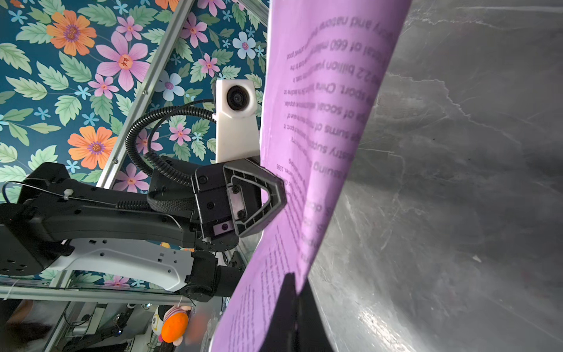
Please tell me the depth of pixel [203, 214] as seen from the camera. -> 17.6 cm
Which of pixel [144, 15] and pixel [495, 336] is at the front, depth-wise? -> pixel [495, 336]
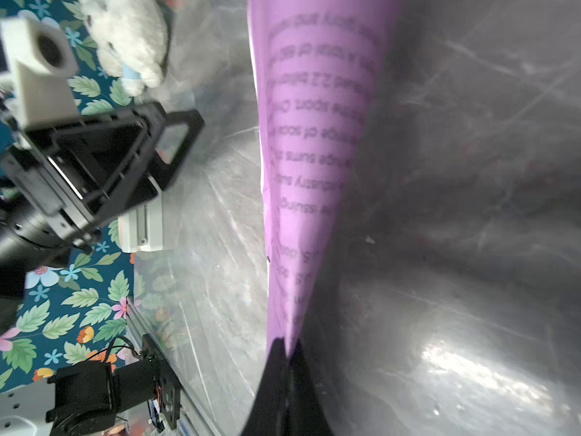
Please tell me the depth of pixel [444, 239] as seen from the camera. -> 12.6 cm
Which of pixel [505, 198] and pixel [254, 177] is at the front, depth-wise? -> pixel [505, 198]
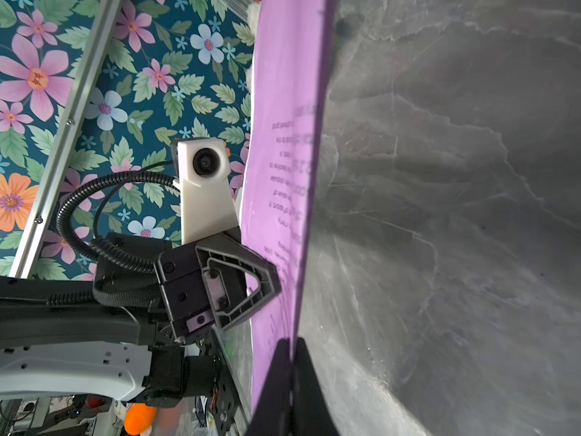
Please tell me the depth of pixel [281, 390] as seen from the camera. -> 6.9 cm
Which of pixel [423, 208] and pixel [503, 194] is at the front, depth-wise? -> pixel [503, 194]
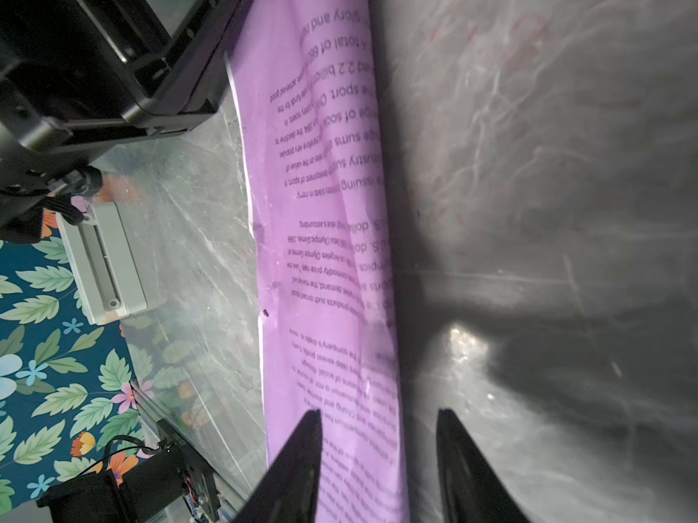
Please tell me the depth of pixel [192, 288] as seen from the camera. -> 28.7 cm
Which of pixel [214, 142] and pixel [484, 326] is at the front, depth-wise? -> pixel [484, 326]
